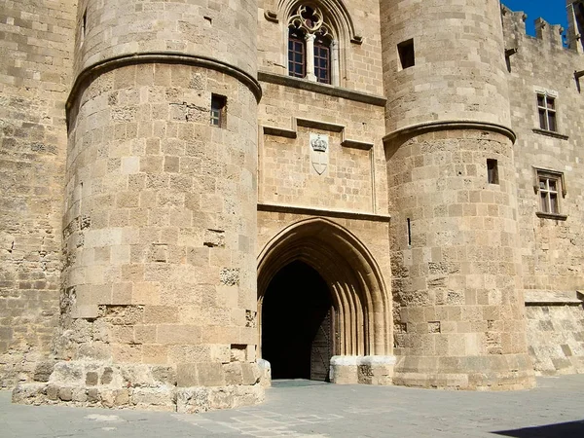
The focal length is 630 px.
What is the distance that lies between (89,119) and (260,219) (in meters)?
3.76

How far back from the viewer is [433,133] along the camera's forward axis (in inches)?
534

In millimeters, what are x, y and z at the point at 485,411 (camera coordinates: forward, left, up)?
(8805, -2684, -2670)

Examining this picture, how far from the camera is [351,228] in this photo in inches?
534

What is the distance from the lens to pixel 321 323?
1473 cm

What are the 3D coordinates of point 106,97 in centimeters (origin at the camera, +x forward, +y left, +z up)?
(1016, 297, 194)

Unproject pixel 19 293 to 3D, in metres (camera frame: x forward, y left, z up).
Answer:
(11.16, 4.79, -1.31)

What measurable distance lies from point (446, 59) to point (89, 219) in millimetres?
8350

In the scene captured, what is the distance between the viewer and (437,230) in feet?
43.2

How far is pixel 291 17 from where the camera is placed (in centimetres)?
1415

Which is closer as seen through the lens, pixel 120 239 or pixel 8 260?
pixel 120 239

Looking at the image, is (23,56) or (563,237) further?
(563,237)

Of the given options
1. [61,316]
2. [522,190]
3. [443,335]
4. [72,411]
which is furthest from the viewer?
[522,190]

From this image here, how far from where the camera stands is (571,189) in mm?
18578

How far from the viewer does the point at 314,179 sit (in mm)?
13398

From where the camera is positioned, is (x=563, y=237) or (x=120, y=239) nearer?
(x=120, y=239)

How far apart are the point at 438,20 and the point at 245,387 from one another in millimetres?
9133

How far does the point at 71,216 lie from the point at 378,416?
19.4 ft

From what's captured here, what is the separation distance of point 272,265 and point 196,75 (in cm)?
457

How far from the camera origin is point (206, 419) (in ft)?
25.9

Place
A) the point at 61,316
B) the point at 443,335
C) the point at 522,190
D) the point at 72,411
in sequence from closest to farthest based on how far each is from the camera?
the point at 72,411
the point at 61,316
the point at 443,335
the point at 522,190

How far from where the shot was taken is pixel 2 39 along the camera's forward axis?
11.8 m

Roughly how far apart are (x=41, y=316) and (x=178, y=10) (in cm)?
583
